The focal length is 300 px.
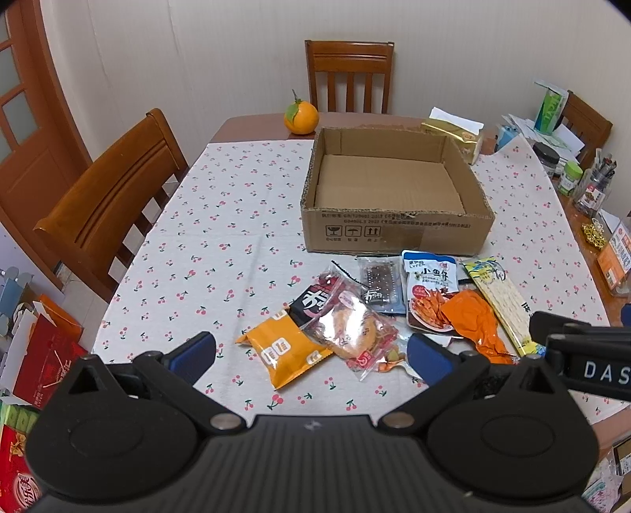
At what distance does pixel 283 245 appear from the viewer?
40.7 cm

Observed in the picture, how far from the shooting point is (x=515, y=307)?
309 mm

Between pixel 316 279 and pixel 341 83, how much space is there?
1131 mm

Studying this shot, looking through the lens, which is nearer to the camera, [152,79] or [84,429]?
[84,429]

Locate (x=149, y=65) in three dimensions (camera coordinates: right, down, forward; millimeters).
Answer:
(-835, -1025, 1073)

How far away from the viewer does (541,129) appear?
90.1cm

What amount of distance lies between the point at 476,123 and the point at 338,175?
1.223 feet

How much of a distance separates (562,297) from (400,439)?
0.446 meters

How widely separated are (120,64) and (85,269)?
144.1 centimetres

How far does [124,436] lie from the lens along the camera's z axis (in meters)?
0.046

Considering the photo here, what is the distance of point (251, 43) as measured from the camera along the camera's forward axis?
1.023 m

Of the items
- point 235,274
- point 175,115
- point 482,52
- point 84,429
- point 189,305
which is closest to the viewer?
point 84,429

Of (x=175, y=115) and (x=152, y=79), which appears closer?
(x=152, y=79)

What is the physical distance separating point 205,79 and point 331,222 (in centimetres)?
130.8

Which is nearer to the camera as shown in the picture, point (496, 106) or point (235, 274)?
point (235, 274)

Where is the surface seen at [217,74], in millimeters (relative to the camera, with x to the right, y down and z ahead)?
(-456, -923, 1147)

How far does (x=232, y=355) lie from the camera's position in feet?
1.005

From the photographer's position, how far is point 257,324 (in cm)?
33.0

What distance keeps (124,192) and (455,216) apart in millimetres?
561

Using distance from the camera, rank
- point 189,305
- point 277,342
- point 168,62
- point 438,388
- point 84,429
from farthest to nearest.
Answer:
point 168,62 > point 189,305 > point 277,342 > point 438,388 > point 84,429

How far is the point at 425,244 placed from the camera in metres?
0.368

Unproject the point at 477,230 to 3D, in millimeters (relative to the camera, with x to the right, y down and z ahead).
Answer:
(214, -45, 337)

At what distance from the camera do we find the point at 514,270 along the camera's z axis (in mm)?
358
